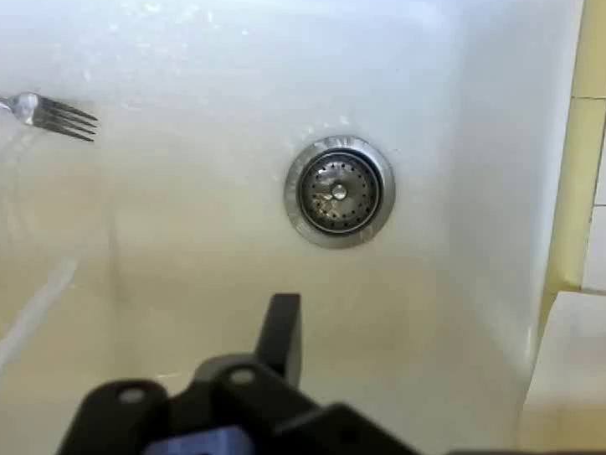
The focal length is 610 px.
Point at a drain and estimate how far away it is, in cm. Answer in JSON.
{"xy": [340, 179], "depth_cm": 60.3}
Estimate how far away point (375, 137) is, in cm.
59.6
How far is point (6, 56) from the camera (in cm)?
51.5
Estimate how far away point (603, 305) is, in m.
0.487
